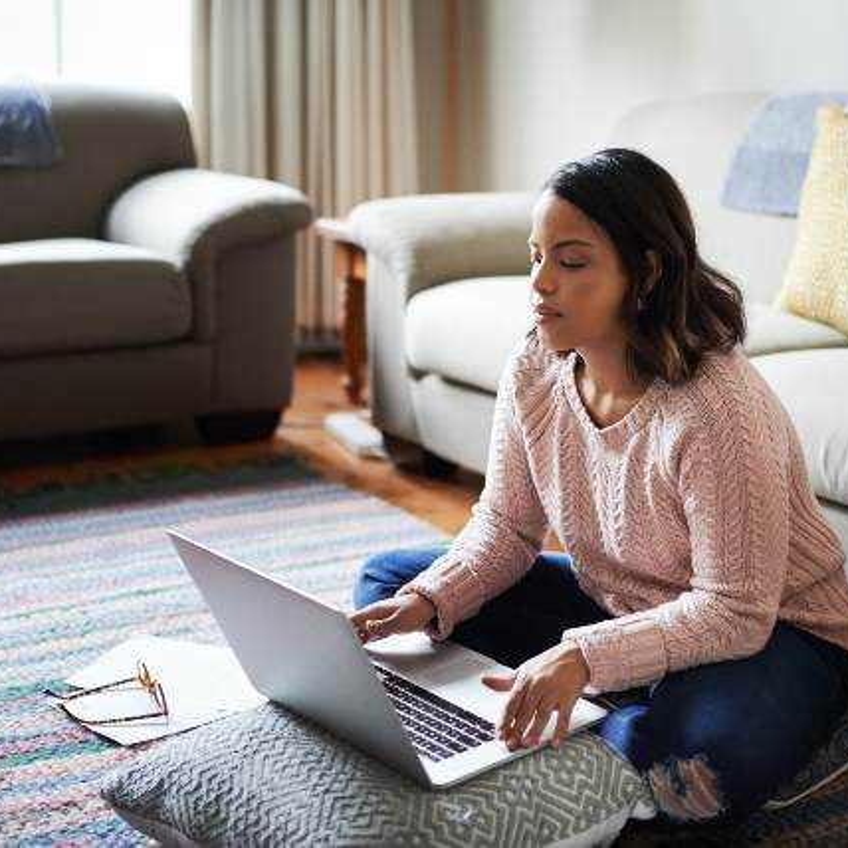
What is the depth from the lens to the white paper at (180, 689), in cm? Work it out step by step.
Edges: (66, 715), (236, 658)
Real span parallel to the image plane ~ 24.0 cm
Span in pixels = sqrt((236 - 66)**2 + (715 - 658)**2) = 179 px
Focal length ~ 1600 px
Distance = focal length * real span / span in pixels = 1600 * 24.0 / 179 = 214.5 cm
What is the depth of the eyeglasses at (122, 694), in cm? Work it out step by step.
Edges: (66, 716), (160, 681)
Real span parallel to the image plane ~ 13.3 cm
Span in pixels = sqrt((160 - 66)**2 + (716 - 681)**2) = 100 px
Distance = focal length * real span / span in pixels = 1600 * 13.3 / 100 = 212.8 cm
